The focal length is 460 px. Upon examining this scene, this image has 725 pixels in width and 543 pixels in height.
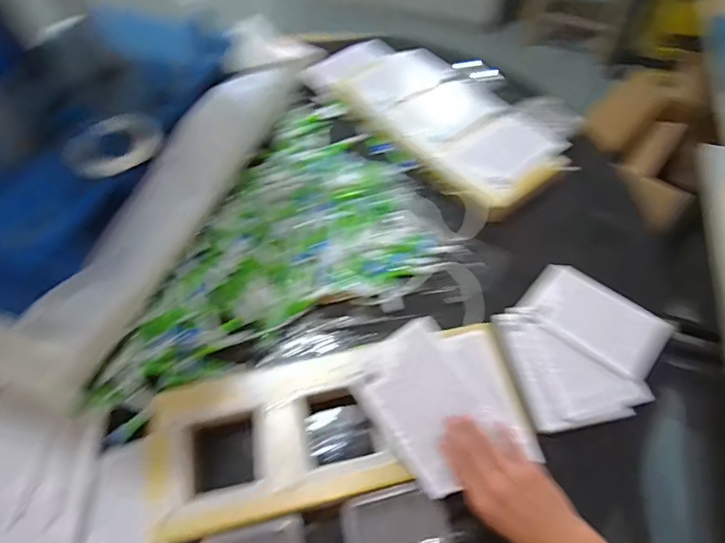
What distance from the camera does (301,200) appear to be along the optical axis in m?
0.757

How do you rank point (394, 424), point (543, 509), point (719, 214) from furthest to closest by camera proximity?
1. point (719, 214)
2. point (394, 424)
3. point (543, 509)

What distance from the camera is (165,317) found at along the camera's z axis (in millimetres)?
657

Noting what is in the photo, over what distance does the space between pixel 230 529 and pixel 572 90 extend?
2.433m

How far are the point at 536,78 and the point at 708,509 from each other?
6.967 ft

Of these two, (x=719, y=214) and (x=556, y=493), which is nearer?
(x=556, y=493)

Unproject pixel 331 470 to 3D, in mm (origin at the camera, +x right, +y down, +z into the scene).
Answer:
(-32, 223, 519)

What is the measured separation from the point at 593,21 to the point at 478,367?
2268 mm

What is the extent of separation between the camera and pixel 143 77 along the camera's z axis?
70.7cm

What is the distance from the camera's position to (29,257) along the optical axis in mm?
661

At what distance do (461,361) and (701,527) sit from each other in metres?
1.065

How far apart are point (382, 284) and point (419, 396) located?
199 millimetres

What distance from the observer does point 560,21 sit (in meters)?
2.241

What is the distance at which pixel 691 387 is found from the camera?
121.1 centimetres

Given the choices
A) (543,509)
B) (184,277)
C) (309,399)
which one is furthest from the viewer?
(184,277)

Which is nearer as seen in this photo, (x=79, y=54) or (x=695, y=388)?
(x=79, y=54)

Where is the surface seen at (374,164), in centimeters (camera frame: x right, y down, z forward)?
(2.6, -18.7, 82.2)

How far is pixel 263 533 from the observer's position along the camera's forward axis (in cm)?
50.2

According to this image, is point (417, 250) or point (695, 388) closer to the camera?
point (417, 250)

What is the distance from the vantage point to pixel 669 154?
1.360 meters

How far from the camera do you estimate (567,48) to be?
2250mm

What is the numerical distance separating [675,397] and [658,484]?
250 millimetres

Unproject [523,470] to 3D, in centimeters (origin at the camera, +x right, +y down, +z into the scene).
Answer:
(16.3, 20.0, 44.6)
